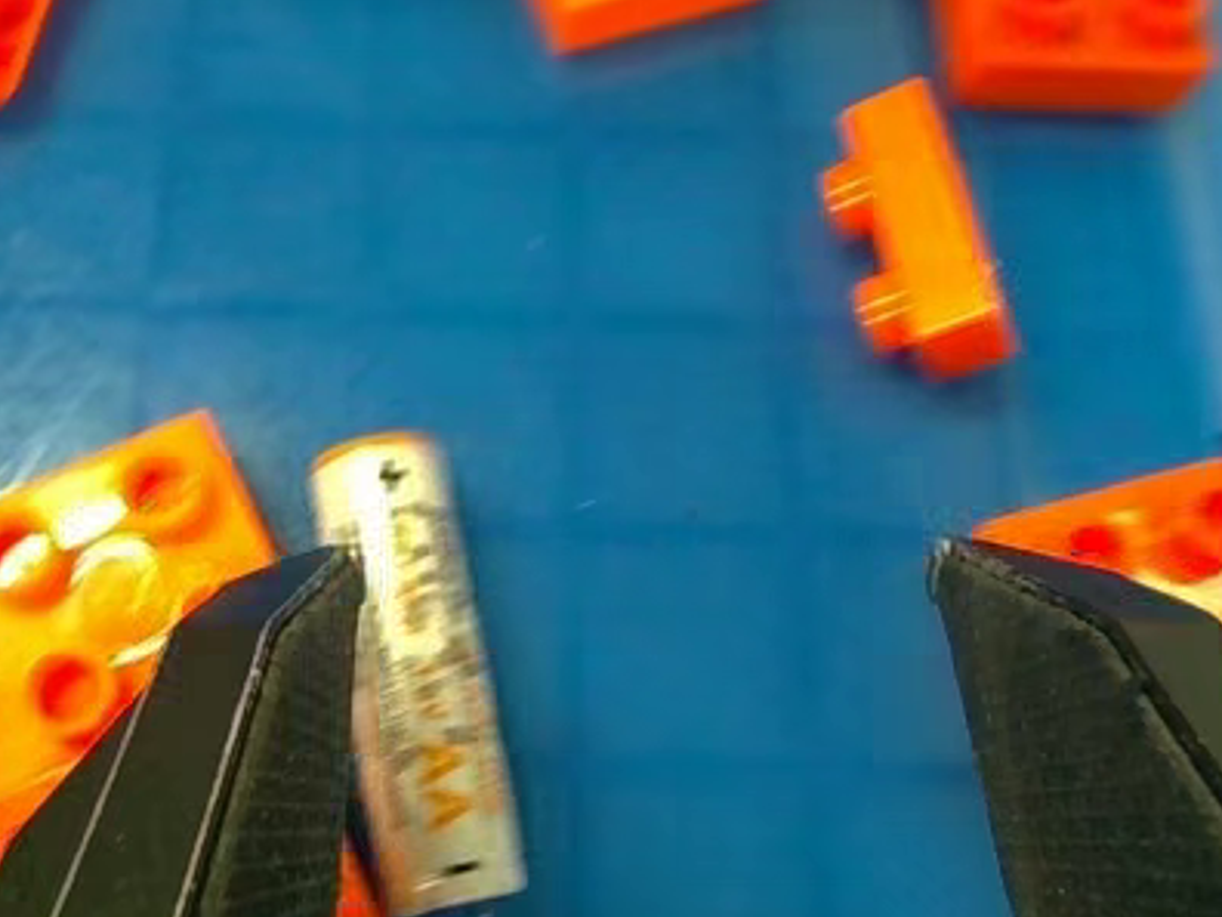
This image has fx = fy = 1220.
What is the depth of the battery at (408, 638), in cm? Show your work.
True span ≈ 5.0 cm
Opposite edges: (372, 438), (458, 905)
Span in the image = √((458 − 372)² + (905 − 438)²) = 475 px
Depth = focal length × true span / span in the image = 1220 × 5.0 / 475 = 12.8 cm
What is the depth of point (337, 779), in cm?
9.1
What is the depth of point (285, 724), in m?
0.077
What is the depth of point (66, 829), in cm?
6.7
